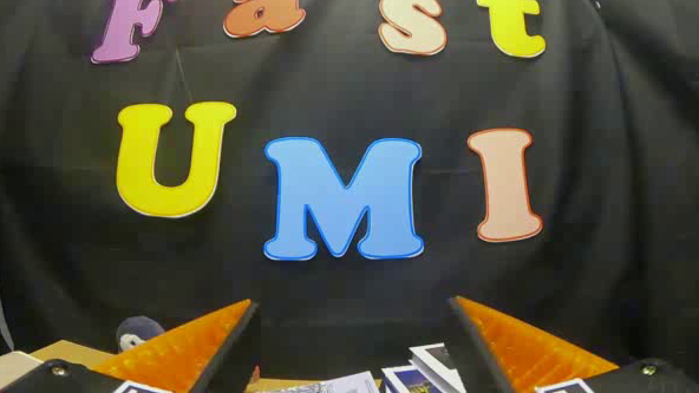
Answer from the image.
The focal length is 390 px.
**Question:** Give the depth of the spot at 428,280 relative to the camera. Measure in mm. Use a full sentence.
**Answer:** Seen from the camera, the spot at 428,280 lies at a depth of 820mm.

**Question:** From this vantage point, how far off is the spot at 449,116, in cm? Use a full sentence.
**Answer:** Seen from the camera, the spot at 449,116 lies at a depth of 85.3cm.

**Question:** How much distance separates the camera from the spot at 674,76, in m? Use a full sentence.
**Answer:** The distance between the lens and the spot at 674,76 is 0.577m.

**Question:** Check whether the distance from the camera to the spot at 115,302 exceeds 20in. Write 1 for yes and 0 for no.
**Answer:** 1

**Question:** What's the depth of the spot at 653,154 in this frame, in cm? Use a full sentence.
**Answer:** The range from the camera to the spot at 653,154 is 67.1cm.

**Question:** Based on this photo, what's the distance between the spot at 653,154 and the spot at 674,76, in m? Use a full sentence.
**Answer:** The distance of the spot at 653,154 from the spot at 674,76 is about 0.209m.

